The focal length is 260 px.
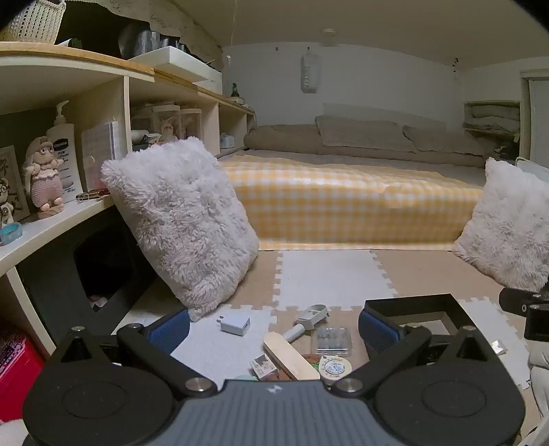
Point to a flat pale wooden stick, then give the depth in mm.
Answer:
(290, 354), 389 mm

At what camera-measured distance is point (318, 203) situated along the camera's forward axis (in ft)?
2.300

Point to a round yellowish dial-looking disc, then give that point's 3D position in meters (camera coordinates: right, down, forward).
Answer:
(331, 367), at (0.088, 0.178, 0.353)

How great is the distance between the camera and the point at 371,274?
638mm

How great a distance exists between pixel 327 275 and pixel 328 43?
198.6 centimetres

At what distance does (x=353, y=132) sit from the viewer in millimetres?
1660

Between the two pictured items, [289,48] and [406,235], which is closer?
[406,235]

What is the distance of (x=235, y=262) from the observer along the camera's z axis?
1.842 ft

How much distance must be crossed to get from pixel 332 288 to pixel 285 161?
593 mm

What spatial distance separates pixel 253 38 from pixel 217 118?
120.3cm

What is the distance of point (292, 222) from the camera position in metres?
0.750

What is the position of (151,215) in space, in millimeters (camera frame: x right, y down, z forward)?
(-215, -61, 409)

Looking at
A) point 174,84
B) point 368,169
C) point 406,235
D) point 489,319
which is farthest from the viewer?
point 368,169

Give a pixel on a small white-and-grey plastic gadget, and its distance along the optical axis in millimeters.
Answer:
(309,317), 466 millimeters

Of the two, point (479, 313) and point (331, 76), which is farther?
point (331, 76)

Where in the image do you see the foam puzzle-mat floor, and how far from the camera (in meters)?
[329,274], 0.649 meters

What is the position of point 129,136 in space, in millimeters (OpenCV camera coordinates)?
(-303, -239, 438)

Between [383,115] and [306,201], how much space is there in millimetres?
1696

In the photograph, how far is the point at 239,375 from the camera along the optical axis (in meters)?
0.372

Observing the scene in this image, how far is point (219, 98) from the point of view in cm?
99.7

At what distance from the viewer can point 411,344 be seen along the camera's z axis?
0.251 ft

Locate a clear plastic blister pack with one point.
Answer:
(331,340)

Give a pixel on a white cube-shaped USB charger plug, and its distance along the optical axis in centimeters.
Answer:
(235,323), 45.8 centimeters
